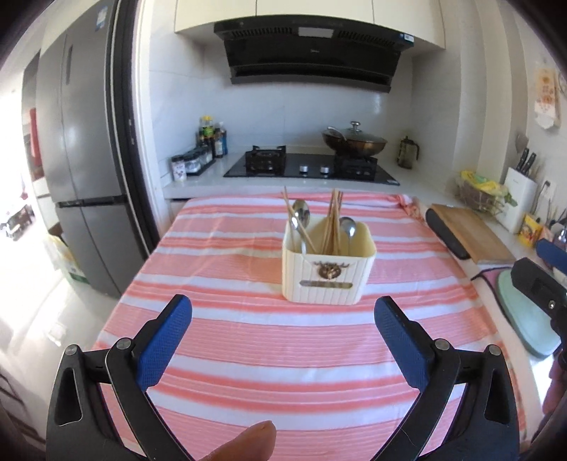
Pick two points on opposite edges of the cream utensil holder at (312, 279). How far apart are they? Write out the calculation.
Actual size ≈ 15.3 cm
Opposite edges: (282, 263), (372, 263)
Apparent size = 372 - 282 = 90 px
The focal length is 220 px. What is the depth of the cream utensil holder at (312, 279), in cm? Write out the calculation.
Depth = focal length × actual size / apparent size = 220 × 15.3 / 90 = 37.4 cm
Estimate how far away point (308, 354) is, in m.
0.316
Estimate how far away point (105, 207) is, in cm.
78.8
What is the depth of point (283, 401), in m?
0.247
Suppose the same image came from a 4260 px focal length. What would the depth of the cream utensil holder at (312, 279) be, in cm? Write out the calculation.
Depth = focal length × actual size / apparent size = 4260 × 15.3 / 90 = 724.2 cm
